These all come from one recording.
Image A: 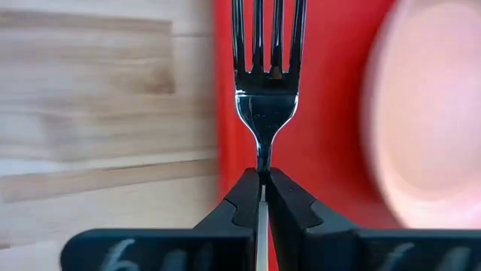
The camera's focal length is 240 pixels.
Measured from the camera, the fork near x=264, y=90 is 9.4 centimetres away.
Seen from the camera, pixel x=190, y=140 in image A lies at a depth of 16.4 centimetres.
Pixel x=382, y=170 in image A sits 20.1 centimetres from the camera.
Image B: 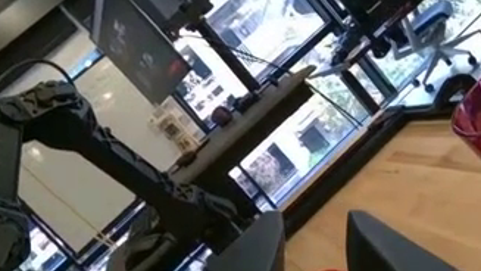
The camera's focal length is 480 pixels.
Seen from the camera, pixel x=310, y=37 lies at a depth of 358.8 centimetres.
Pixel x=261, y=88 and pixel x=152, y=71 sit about 33.9 centimetres from each other.
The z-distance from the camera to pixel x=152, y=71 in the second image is 139.1 centimetres.
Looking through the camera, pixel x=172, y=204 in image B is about 71.8 centimetres away.
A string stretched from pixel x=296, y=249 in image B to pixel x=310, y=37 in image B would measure 304.3 centimetres.
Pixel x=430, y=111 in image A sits 21.2 centimetres from the camera.
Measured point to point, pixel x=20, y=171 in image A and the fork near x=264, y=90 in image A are 15.1 centimetres apart.
